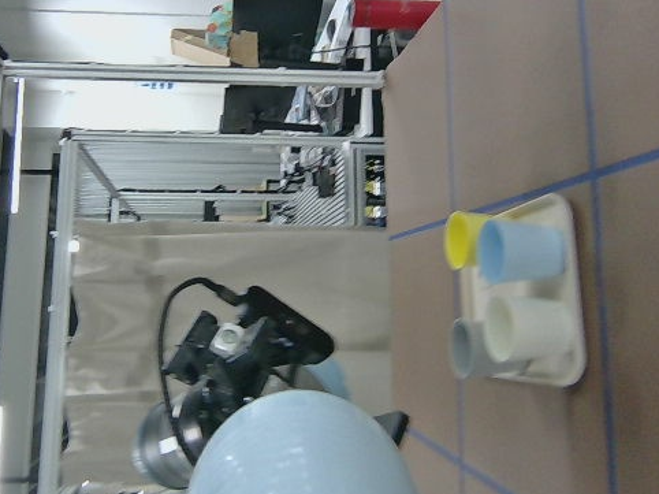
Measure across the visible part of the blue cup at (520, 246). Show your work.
True span ≈ 6.6 cm
Edges: (518, 222), (524, 279)
Apparent span = √((524 − 518)² + (279 − 222)²) = 57 px
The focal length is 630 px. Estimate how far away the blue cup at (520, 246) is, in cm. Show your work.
Depth = focal length × true span ÷ apparent span = 630 × 6.6 ÷ 57 = 72.9 cm
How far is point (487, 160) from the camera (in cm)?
95.9
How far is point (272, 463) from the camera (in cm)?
15.1
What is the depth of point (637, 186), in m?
0.621
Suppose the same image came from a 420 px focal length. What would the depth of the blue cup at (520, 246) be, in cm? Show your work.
Depth = focal length × true span ÷ apparent span = 420 × 6.6 ÷ 57 = 48.6 cm
